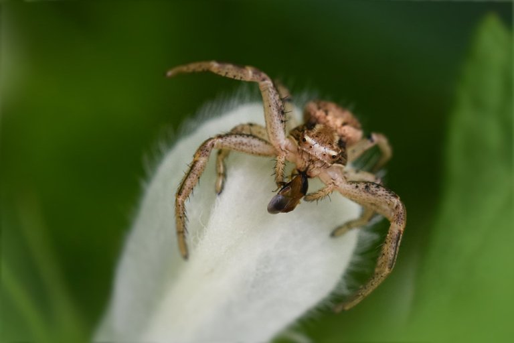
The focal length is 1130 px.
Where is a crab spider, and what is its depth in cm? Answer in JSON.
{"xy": [310, 161], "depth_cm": 4.8}
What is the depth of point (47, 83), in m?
0.063
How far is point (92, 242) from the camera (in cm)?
5.7
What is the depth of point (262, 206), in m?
0.042
